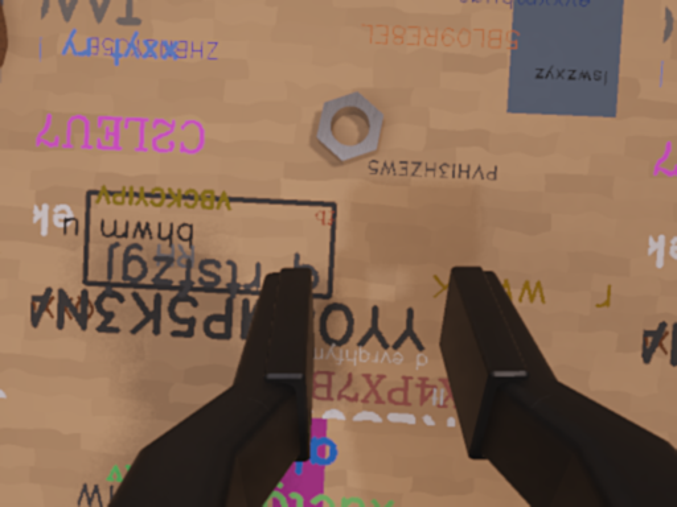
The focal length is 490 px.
Query: fingers to the nut @ column 343, row 110 how far
I need it in centimetres. No need to be exact. Don't use digits.
Result: Twelve centimetres
Query: Let me know the depth of pixel column 435, row 234. I need it in centimetres. No need to be exact. Don't use digits.
Result: Twenty-two centimetres
Query: Please report the distance between the fingertips and pixel column 422, row 357. I need it in centimetres. No need to be exact. Don't use digits.
Result: Twelve centimetres
